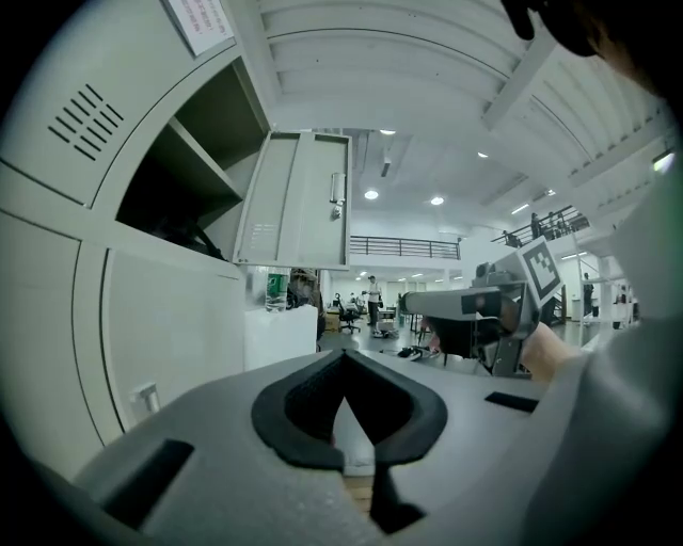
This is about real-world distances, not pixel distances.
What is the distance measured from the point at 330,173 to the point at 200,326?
1.460 feet

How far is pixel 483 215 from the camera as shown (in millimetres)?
5273

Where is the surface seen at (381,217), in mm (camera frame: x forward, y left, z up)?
(6117, -1607, 2102)

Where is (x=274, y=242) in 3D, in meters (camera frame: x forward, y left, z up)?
(0.338, 0.146, 0.060)

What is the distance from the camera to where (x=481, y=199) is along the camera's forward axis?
4659mm

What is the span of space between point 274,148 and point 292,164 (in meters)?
0.096

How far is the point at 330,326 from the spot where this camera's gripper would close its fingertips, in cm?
438.7

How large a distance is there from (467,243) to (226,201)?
7746 mm

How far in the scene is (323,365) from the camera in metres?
0.084

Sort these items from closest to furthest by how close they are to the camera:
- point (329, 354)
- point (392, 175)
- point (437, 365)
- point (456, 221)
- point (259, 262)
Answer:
point (329, 354) → point (259, 262) → point (437, 365) → point (392, 175) → point (456, 221)

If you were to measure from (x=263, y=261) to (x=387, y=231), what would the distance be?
20.471 ft

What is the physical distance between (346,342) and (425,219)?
18.644 feet

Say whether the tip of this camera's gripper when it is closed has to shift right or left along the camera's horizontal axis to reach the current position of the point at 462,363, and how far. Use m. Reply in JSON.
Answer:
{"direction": "right", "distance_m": 1.895}

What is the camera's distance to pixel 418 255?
6039 mm

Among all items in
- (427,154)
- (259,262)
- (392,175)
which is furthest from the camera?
(392,175)

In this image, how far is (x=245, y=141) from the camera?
15.34 inches

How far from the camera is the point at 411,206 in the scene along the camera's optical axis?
5747mm

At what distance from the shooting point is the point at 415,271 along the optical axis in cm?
601.7

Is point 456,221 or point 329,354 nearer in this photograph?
point 329,354

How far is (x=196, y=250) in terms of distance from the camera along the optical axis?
28.2cm

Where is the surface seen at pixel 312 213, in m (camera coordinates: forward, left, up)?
(0.364, 0.068, 0.132)

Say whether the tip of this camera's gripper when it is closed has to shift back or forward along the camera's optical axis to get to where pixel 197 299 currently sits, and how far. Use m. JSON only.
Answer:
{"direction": "forward", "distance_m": 0.096}

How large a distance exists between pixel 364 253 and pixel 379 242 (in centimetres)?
73.1

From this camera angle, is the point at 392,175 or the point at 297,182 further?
the point at 392,175

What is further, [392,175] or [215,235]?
[392,175]

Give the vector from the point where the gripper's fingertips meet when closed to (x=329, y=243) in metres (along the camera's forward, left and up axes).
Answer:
(0.247, 0.034, 0.112)

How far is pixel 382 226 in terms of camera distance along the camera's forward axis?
19.923 ft
